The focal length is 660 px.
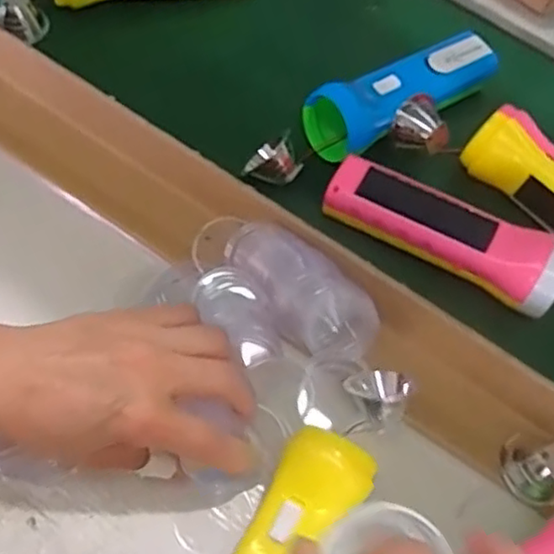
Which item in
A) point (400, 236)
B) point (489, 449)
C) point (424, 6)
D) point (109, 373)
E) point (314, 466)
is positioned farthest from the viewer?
point (424, 6)

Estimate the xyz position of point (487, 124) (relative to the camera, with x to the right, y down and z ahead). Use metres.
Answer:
(0.144, -0.103, 0.478)

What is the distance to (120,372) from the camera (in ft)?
0.98

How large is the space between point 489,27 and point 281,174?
247 mm

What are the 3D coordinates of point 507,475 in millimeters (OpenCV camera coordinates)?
(136, 118, 388)

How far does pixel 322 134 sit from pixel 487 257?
15.5cm

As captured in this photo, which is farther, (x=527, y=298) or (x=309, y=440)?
(x=527, y=298)

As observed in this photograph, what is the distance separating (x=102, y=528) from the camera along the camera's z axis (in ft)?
1.15

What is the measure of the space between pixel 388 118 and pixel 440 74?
60 mm

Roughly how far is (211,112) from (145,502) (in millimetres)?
384

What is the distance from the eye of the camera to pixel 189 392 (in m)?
0.32

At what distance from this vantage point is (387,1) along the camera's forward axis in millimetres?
588

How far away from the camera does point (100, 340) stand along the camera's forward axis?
1.024 feet

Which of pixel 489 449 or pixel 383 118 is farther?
pixel 383 118

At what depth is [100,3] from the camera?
533 millimetres

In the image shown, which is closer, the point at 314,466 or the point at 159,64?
the point at 314,466

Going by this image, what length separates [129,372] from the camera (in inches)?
11.83

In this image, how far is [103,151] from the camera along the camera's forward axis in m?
0.45

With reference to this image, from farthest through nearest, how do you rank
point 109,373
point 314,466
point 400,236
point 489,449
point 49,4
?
point 49,4 → point 400,236 → point 489,449 → point 314,466 → point 109,373

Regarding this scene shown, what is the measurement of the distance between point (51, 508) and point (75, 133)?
0.25 m

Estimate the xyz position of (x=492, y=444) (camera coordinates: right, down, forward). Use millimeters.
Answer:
(130, 102, 399)

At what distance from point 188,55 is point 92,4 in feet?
0.31

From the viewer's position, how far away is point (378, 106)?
0.48 meters
